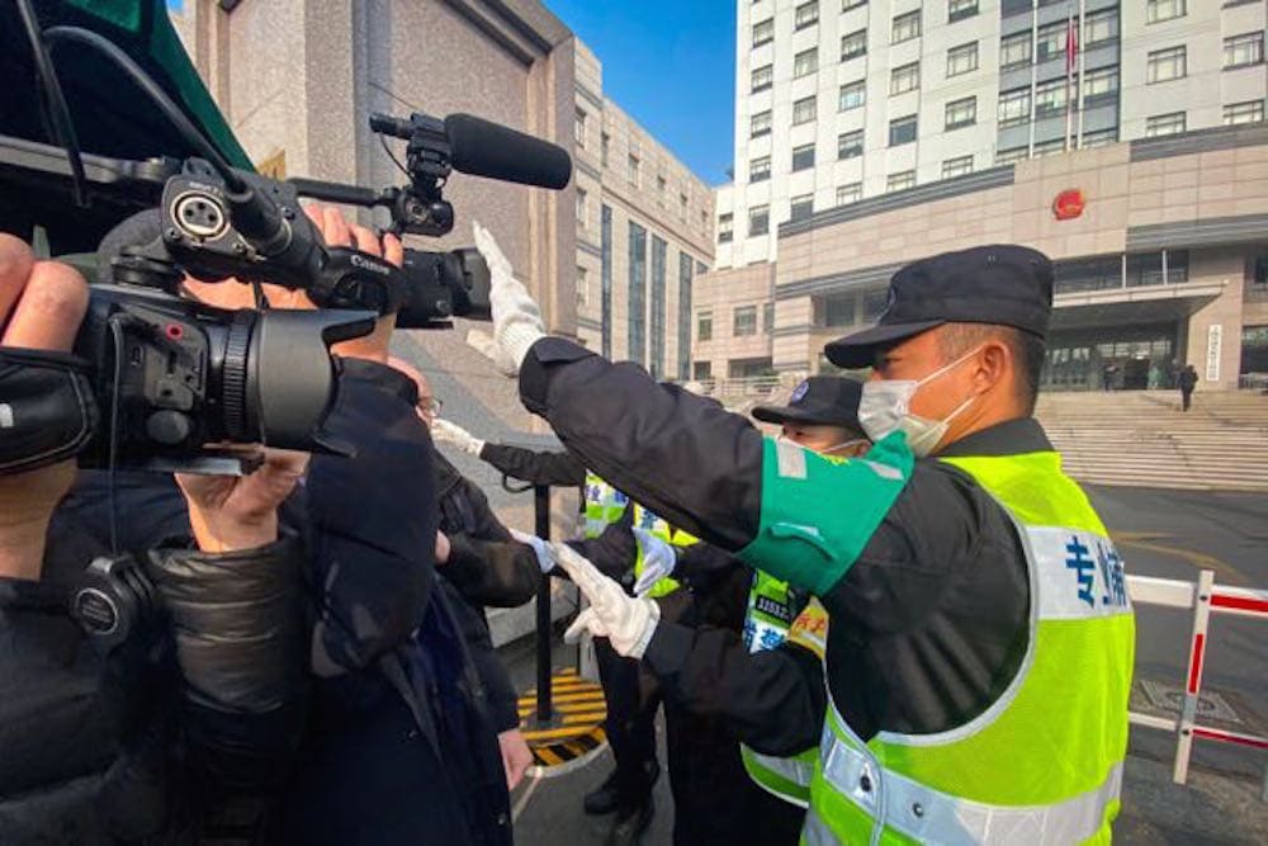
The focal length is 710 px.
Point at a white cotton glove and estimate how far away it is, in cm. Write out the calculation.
Location: (506, 311)
Opposite edges: (478, 223), (516, 372)
Span in the image = sqrt((516 - 478)^2 + (372 - 223)^2) = 154 px
True span: about 17.4 cm
Depth = focal length * true span / span in the image = 710 * 17.4 / 154 = 80.2 cm
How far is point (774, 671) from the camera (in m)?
0.832
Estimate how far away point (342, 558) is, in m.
0.597
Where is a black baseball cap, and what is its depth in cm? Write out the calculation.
Location: (957, 298)
Opposite edges: (823, 349), (1051, 268)
Span in the image = sqrt((1051 - 823)^2 + (349 - 268)^2) = 242 px
True span: about 27.7 cm
Depth = focal length * true span / span in the image = 710 * 27.7 / 242 = 81.3 cm
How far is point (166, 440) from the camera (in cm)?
45.0
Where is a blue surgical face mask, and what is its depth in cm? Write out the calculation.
Location: (898, 410)
Opposite edges: (859, 420), (975, 397)
Span in the image = sqrt((975 - 859)^2 + (420 - 397)^2) = 118 px
True span: about 14.9 cm
Depth = focal length * true span / span in the image = 710 * 14.9 / 118 = 89.7 cm
